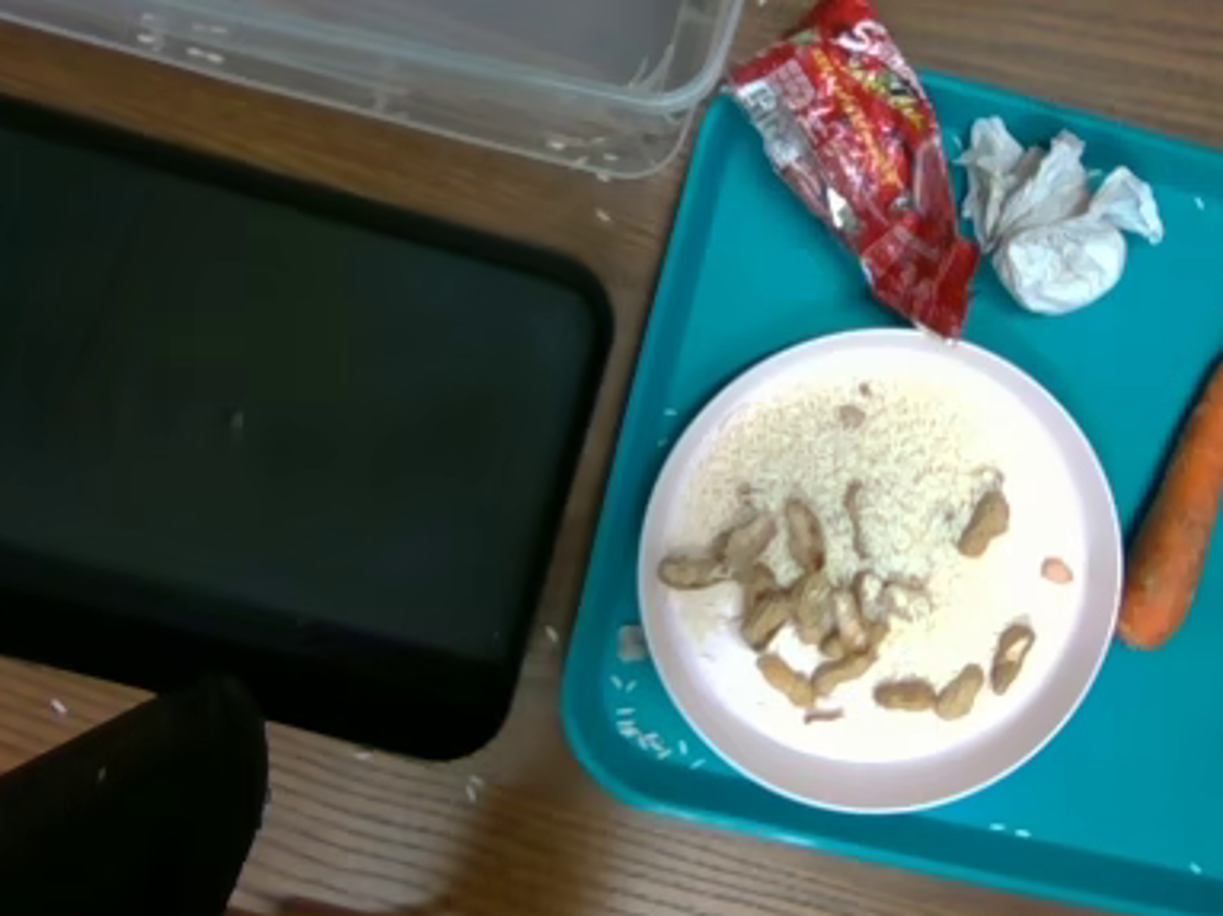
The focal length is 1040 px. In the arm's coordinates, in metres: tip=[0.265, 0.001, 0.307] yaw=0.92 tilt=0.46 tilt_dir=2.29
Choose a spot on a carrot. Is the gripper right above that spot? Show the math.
Carrot: pixel (1173, 540)
Where the gripper would land: (679, 454)
Gap right in the picture ≈ 0.190 m
Gap up in the picture ≈ -0.034 m
Picture right, in the arm's axes = (cos(yaw), sin(yaw)) = (cos(0.92), sin(0.92)) = (0.606, 0.796)
Picture up, in the arm's axes = (-sin(yaw), cos(yaw)) = (-0.796, 0.606)
Move = gap right × picture right + gap up × picture up = 0.190 × (0.606, 0.796) + (-0.034) × (-0.796, 0.606) = (0.142, 0.131) m
New position = tip + move = (0.265, 0.001) + (0.142, 0.131) = (0.407, 0.132) m
Distance to move = √(0.142² + 0.131²) = 0.193 m
Lined up (within 0.02 m)? 0.193 ≥ 0.02, so no
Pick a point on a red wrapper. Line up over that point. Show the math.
Red wrapper: pixel (831, 94)
Where the gripper would land: (679, 454)
Gap right in the picture ≈ 0.055 m
Gap up in the picture ≈ 0.134 m
Picture right, in the arm's axes = (cos(yaw), sin(yaw)) = (cos(0.92), sin(0.92)) = (0.606, 0.796)
Picture up, in the arm's axes = (-sin(yaw), cos(yaw)) = (-0.796, 0.606)
Move = gap right × picture right + gap up × picture up = 0.055 × (0.606, 0.796) + 0.134 × (-0.796, 0.606) = (-0.073, 0.125) m
New position = tip + move = (0.265, 0.001) + (-0.073, 0.125) = (0.192, 0.126) m
Distance to move = √((-0.073)² + 0.125²) = 0.145 m
Lined up before the move (within 0.02 m)? 0.145 ≥ 0.02, so no
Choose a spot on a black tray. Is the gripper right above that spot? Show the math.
Black tray: pixel (170, 416)
Where the gripper would land: (679, 454)
Gap right in the picture ≈ -0.193 m
Gap up in the picture ≈ 0.013 m
Picture right, in the arm's axes = (cos(yaw), sin(yaw)) = (cos(0.92), sin(0.92)) = (0.606, 0.796)
Picture up, in the arm's axes = (-sin(yaw), cos(yaw)) = (-0.796, 0.606)
Move = gap right × picture right + gap up × picture up = -0.193 × (0.606, 0.796) + 0.013 × (-0.796, 0.606) = (-0.127, -0.146) m
New position = tip + move = (0.265, 0.001) + (-0.127, -0.146) = (0.138, -0.145) m
Distance to move = √((-0.127)² + (-0.146)²) = 0.194 m
Lined up (within 0.02 m)? 0.194 ≥ 0.02, so no
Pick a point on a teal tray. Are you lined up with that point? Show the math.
Teal tray: pixel (1109, 828)
Where the gripper would land: (679, 454)
Gap right in the picture ≈ 0.177 m
Gap up in the picture ≈ -0.157 m
Picture right, in the arm's axes = (cos(yaw), sin(yaw)) = (cos(0.92), sin(0.92)) = (0.606, 0.796)
Picture up, in the arm's axes = (-sin(yaw), cos(yaw)) = (-0.796, 0.606)
Move = gap right × picture right + gap up × picture up = 0.177 × (0.606, 0.796) + (-0.157) × (-0.796, 0.606) = (0.232, 0.046) m
New position = tip + move = (0.265, 0.001) + (0.232, 0.046) = (0.497, 0.047) m
Distance to move = √(0.232² + 0.046²) = 0.237 m
Lined up (within 0.02 m)? 0.237 ≥ 0.02, so no
